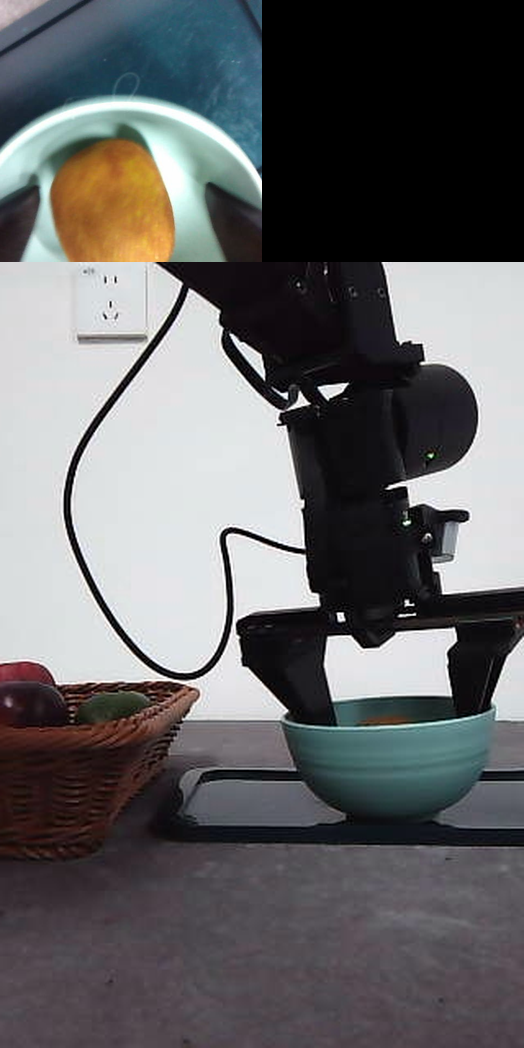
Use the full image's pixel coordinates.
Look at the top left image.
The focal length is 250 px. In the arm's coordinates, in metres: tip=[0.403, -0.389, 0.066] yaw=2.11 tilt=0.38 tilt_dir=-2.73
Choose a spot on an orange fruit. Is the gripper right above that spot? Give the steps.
Orange fruit: pixel (111, 202)
Spot straight below the gripper: (125, 190)
Offset right in the image: about -0.007 m
Offset up in the image: about 0.000 m
Image right, in the arm's axes = (cos(yaw), sin(yaw)) = (cos(2.11), sin(2.11)) = (-0.513, 0.858)
Image up, in the arm's axes = (-sin(yaw), cos(yaw)) = (-0.858, -0.513)
Move = offset right * image right + offset up * image up = -0.007 * (-0.513, 0.858) + 0.000 * (-0.858, -0.513) = (0.004, -0.006) m
Goal = tip + move = (0.403, -0.389) + (0.004, -0.006) = (0.407, -0.395) m
Distance to move = sqrt(0.004^2 + (-0.006)^2) = 0.007 m
Lined up (within 0.02 m)? 0.007 < 0.02, so yes
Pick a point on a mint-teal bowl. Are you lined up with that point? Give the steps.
Mint-teal bowl: pixel (125, 106)
Spot straight below the gripper: (125, 190)
Offset right in the image: about 0.000 m
Offset up in the image: about 0.042 m
Image right, in the arm's axes = (cos(yaw), sin(yaw)) = (cos(2.11), sin(2.11)) = (-0.513, 0.858)
Image up, in the arm's axes = (-sin(yaw), cos(yaw)) = (-0.858, -0.513)
Move = offset right * image right + offset up * image up = 0.000 * (-0.513, 0.858) + 0.042 * (-0.858, -0.513) = (-0.036, -0.022) m
Goal = tip + move = (0.403, -0.389) + (-0.036, -0.022) = (0.367, -0.411) m
Distance to move = sqrt((-0.036)^2 + (-0.022)^2) = 0.042 m
Lined up (within 0.02 m)? 0.042 >= 0.02, so no
